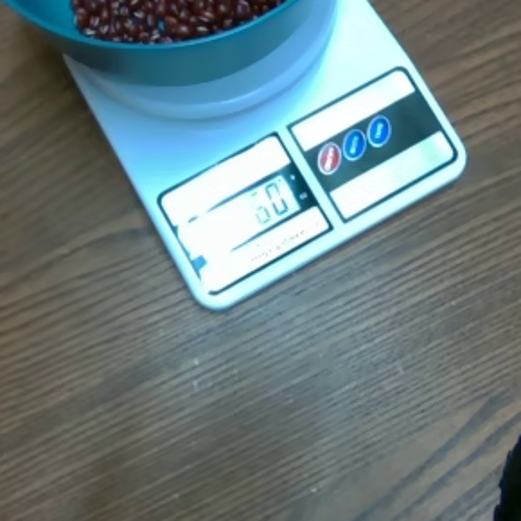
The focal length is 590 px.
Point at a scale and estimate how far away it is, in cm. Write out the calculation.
Location: (275, 157)
Endpoints: (135, 189), (400, 45)
Size in the image = sqrt((400 - 135)^2 + (189 - 45)^2) = 302 px
Actual size: about 15.2 cm
Depth = focal length * actual size / size in the image = 590 * 15.2 / 302 = 29.7 cm
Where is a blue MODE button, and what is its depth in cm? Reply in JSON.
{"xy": [379, 126], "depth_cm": 28.8}
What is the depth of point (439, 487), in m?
0.266
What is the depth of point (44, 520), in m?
0.269
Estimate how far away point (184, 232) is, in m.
0.279
